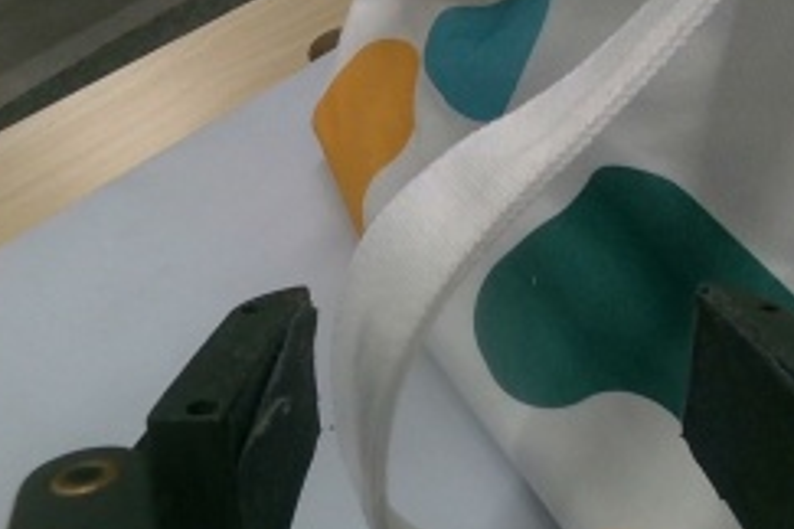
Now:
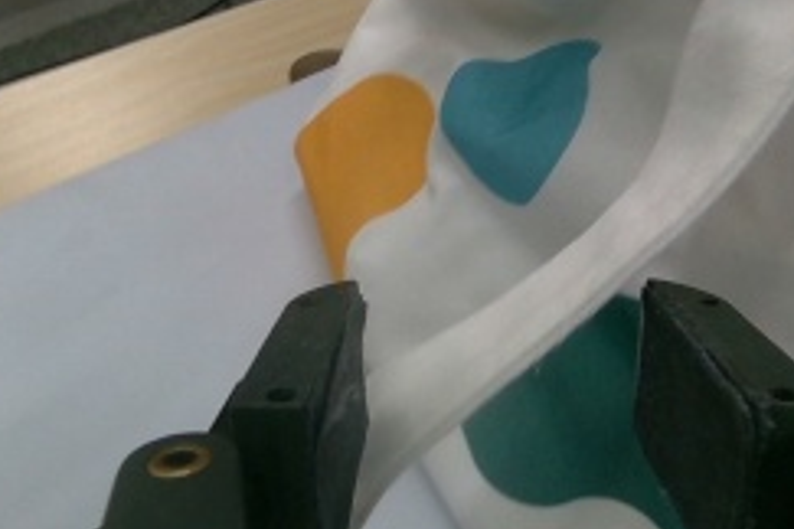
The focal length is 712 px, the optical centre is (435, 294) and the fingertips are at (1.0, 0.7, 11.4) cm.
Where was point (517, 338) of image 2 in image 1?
[498, 243]
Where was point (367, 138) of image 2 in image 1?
[368, 100]
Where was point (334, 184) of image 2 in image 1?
[346, 148]
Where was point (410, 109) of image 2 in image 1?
[400, 65]
